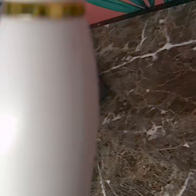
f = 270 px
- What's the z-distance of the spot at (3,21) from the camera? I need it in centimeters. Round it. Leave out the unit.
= 5
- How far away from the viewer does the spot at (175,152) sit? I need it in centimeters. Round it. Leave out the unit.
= 45
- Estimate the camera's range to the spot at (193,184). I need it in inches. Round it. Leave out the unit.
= 16
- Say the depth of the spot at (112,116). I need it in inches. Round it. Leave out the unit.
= 22
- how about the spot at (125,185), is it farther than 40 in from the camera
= no
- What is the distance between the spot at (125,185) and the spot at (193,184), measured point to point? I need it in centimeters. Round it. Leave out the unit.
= 11
